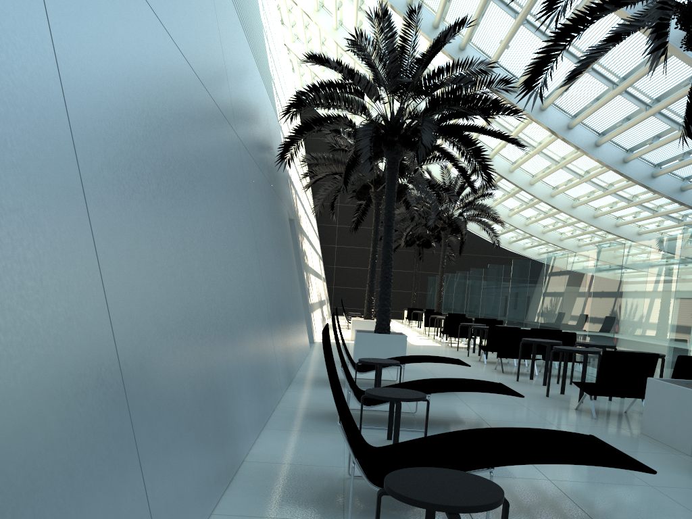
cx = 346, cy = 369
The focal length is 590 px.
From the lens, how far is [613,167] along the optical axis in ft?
56.4

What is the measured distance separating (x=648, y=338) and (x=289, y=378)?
6.17 m

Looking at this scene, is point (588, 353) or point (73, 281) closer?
point (73, 281)

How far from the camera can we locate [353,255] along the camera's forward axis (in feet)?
118

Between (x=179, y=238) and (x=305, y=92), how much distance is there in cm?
849

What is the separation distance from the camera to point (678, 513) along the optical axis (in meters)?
4.10

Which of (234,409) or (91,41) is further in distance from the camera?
(234,409)

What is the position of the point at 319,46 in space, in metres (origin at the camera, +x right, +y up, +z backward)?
(-1.16, 13.98, -25.51)

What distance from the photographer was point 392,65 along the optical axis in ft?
34.6

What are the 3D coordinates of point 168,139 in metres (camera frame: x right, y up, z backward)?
(-1.18, 1.53, -3.92)

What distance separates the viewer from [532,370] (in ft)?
36.0

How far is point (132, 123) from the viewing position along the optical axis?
127 inches

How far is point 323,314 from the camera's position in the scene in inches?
959

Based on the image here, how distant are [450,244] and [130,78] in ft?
111

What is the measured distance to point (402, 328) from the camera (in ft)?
87.5

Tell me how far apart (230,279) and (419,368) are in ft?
22.4

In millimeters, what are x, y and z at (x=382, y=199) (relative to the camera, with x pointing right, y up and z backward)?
(1054, 4941, -17179)

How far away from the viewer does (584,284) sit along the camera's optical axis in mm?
12881

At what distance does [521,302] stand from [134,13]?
14.7 metres

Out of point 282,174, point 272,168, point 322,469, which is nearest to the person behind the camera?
point 322,469

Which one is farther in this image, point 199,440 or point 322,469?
point 322,469

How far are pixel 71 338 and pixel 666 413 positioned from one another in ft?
19.9

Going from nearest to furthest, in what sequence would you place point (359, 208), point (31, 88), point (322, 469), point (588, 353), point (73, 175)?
point (31, 88) < point (73, 175) < point (322, 469) < point (588, 353) < point (359, 208)
